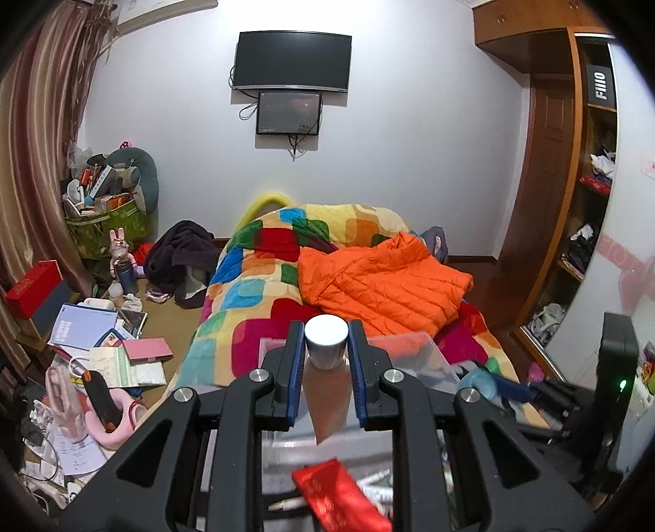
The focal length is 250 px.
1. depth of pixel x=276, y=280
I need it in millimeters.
Around 739 mm.
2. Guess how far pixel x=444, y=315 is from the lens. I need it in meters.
Its depth is about 0.582 m.
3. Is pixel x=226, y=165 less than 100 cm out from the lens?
no
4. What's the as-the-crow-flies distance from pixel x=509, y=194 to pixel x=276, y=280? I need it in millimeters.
Estimated: 2380 mm.
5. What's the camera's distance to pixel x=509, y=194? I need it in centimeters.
Around 192.1 cm.
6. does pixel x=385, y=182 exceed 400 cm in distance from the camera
no
